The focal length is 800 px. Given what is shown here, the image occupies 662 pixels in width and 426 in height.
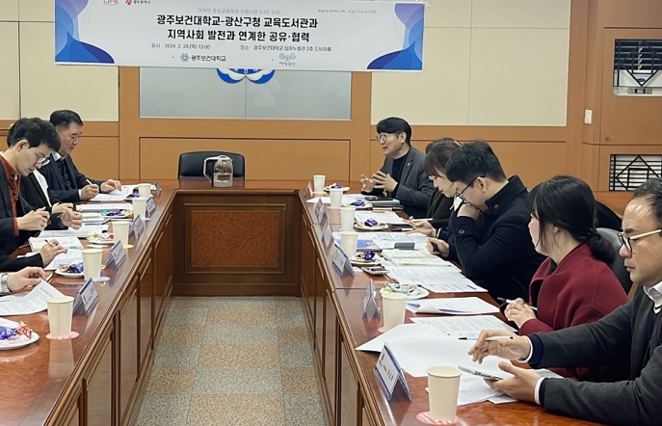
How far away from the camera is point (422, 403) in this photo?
6.06ft

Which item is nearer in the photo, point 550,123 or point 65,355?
point 65,355

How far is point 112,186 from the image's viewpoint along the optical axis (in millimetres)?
5308

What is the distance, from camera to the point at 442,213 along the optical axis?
4.43 m

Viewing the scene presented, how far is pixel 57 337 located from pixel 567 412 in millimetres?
1282

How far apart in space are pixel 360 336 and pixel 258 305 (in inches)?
120

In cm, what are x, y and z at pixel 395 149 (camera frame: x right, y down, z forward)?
(42, -42, 537)

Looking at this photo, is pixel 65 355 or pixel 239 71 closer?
pixel 65 355

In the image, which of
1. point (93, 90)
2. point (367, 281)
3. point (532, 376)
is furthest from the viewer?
point (93, 90)

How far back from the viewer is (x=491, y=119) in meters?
7.17

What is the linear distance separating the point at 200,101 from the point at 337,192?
244 cm

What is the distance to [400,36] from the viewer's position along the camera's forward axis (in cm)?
689

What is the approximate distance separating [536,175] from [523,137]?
0.36 m

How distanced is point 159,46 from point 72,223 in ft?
10.3

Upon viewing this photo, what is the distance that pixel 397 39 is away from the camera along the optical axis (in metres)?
6.90

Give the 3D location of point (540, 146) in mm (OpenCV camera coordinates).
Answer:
(1806, -595, 7263)

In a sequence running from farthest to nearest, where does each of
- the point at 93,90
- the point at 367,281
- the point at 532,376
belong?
the point at 93,90
the point at 367,281
the point at 532,376

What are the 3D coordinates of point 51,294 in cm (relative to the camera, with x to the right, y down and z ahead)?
(-87, 25, 244)

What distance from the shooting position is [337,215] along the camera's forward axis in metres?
4.48

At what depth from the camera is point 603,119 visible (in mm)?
6992

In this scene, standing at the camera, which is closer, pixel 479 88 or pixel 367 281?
pixel 367 281

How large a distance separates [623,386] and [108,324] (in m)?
1.42

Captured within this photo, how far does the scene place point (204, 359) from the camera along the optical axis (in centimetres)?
425
